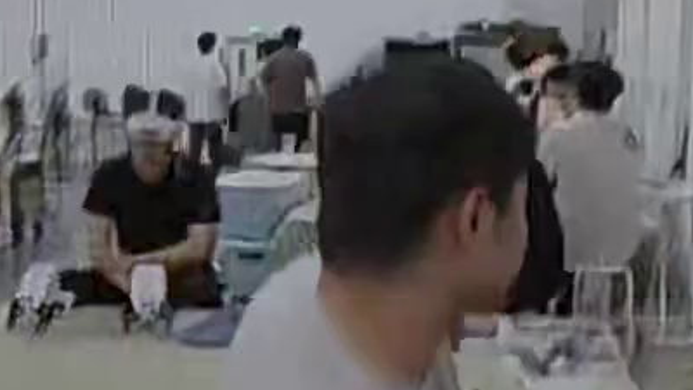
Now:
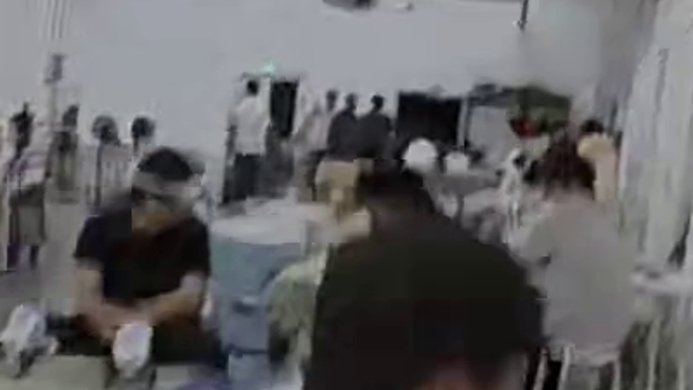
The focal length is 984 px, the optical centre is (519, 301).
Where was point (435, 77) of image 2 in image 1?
[421, 21]
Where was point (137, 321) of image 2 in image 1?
[151, 266]
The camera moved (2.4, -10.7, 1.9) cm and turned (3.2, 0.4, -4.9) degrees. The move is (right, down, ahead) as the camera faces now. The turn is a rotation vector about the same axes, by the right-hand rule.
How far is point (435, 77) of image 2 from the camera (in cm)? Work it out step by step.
Match in image 1: (421, 21)
Lens distortion: too large to triangulate
Estimated depth ≈ 666.8 cm
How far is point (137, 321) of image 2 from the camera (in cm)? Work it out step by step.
Match in image 1: (151, 266)
Lens distortion: too large to triangulate
Estimated depth ≈ 294.6 cm
